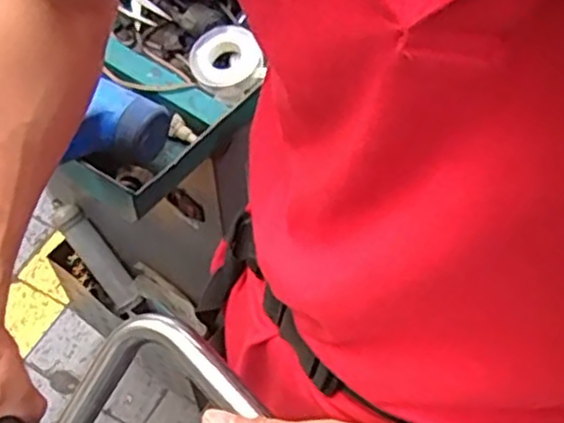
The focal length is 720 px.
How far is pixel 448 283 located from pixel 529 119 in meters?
0.085

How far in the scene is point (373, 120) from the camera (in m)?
0.272

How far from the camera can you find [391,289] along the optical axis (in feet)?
1.025

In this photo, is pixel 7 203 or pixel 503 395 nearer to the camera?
pixel 503 395

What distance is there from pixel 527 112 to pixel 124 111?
1.554ft

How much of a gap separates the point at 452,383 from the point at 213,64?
0.483 meters

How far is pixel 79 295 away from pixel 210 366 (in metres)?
0.825

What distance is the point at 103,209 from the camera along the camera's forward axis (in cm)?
115.9

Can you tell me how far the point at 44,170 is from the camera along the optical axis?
1.651 ft

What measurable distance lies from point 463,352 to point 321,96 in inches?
5.18

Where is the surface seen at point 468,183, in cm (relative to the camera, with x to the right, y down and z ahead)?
(6.6, -1.0, 25.8)

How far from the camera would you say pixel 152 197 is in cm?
64.7

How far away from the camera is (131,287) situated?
1165 mm

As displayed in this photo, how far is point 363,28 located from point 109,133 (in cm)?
44.3

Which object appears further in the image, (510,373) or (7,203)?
(7,203)

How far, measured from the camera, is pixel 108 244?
3.828ft

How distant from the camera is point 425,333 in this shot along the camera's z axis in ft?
1.079

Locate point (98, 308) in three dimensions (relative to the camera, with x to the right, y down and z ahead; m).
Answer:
(-0.305, 0.163, 1.186)

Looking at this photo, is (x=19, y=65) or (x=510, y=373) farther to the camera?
(x=19, y=65)

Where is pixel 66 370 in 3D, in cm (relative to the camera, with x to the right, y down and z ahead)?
(-46.7, 34.4, 153.6)

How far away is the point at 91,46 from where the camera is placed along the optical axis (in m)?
0.488
